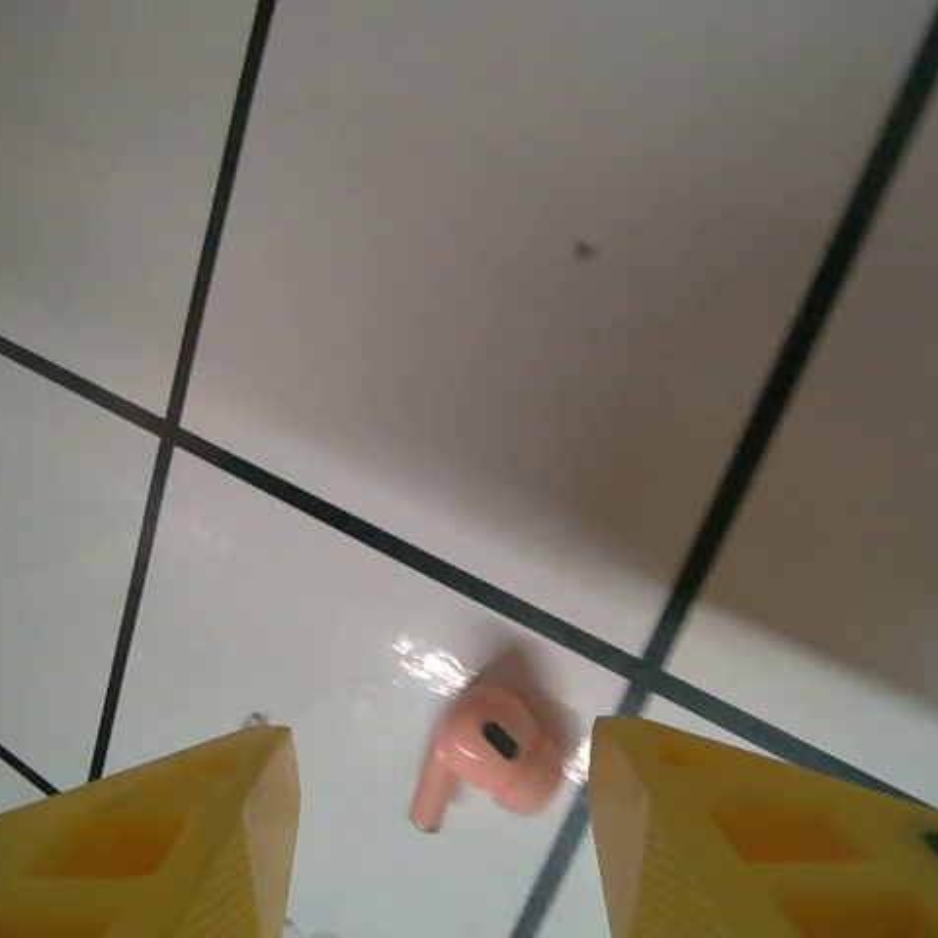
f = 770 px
Q1. To find the white tile near (288, 626) in a copy of this photo rotated 180 degrees, should you look on the left or right?
A1. Right

Q2. If a tool must reach the loose earbud near (487, 759) from the side not facing the white tile near (288, 626), is that left or right, from the camera's view?
A2. Right

